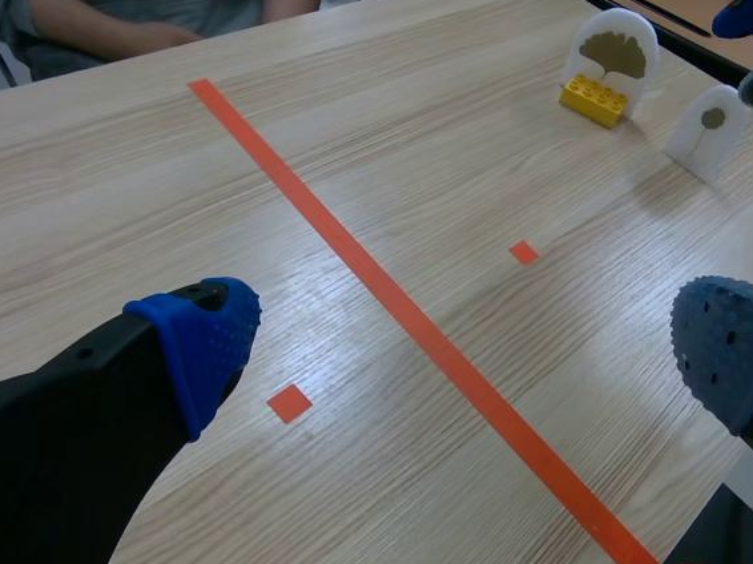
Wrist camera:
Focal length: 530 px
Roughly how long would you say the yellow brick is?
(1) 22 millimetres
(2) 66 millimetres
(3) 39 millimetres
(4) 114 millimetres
2
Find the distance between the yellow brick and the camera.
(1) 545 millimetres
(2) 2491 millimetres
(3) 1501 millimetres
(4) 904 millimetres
1
